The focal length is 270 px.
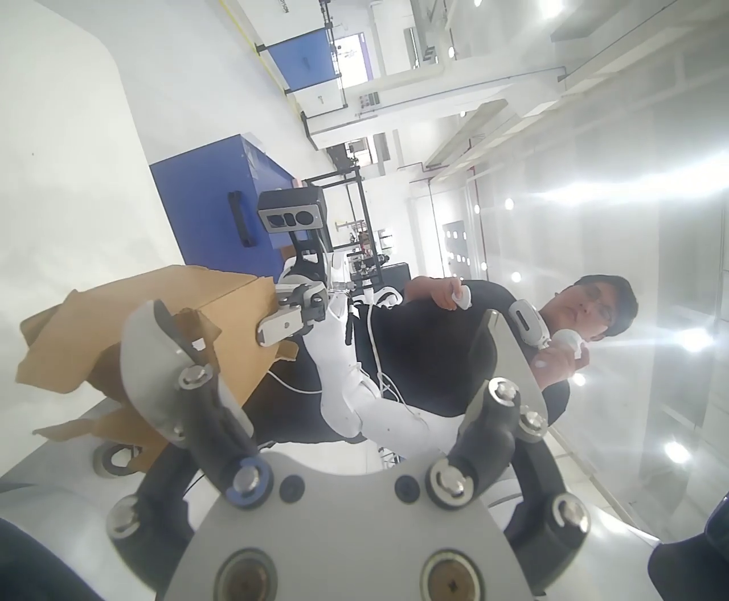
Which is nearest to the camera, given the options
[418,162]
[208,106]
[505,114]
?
[208,106]

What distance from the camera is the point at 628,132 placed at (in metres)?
3.934

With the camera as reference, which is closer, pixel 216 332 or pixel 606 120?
pixel 216 332

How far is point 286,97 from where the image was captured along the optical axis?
15.487 feet

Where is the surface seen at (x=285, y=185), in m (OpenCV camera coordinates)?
(-0.252, -0.423, 0.993)

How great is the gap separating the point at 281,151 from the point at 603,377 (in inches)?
253.77

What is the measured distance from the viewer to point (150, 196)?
0.524 metres

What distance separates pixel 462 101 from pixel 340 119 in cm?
242.7

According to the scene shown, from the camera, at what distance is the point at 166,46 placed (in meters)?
1.737

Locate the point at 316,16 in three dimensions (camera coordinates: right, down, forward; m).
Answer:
(-0.492, -3.773, 3.372)

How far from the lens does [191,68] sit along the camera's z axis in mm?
2031

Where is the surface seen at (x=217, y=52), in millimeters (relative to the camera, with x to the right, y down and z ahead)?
(-1333, -2422, 2484)

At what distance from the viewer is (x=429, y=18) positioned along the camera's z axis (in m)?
4.733

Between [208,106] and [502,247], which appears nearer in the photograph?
[208,106]

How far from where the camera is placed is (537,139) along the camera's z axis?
537.0 cm

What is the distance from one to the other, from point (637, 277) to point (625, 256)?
37.0 cm

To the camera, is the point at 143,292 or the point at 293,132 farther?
the point at 293,132

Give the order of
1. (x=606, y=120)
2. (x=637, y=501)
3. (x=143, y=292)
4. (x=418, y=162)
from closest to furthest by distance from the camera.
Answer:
1. (x=143, y=292)
2. (x=637, y=501)
3. (x=606, y=120)
4. (x=418, y=162)

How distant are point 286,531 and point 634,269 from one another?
19.459 ft

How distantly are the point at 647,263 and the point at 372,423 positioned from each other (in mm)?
5591

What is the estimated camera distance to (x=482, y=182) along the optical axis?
6907mm

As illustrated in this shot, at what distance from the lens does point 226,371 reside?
6.93 inches

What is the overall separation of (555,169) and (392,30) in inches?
166.91
